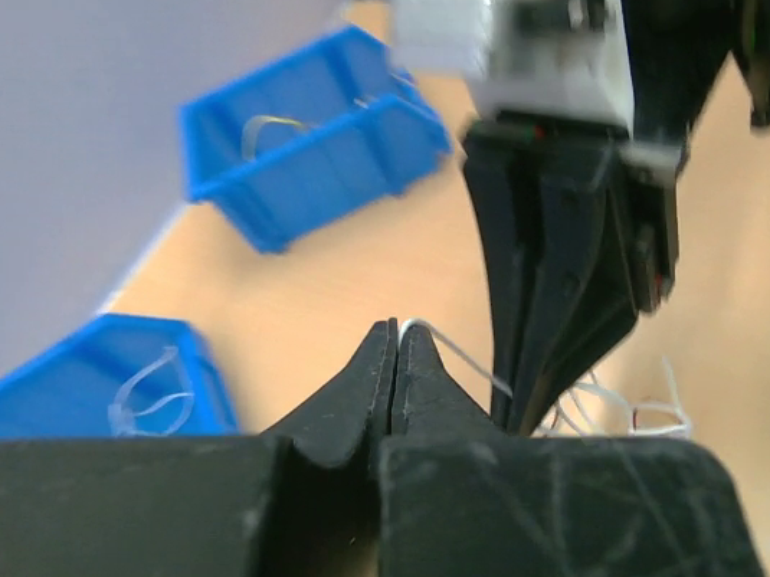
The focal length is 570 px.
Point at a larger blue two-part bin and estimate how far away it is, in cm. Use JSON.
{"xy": [328, 130], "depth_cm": 49.0}
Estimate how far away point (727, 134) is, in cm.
51.1
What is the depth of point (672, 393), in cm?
39.7
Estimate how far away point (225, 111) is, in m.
0.593
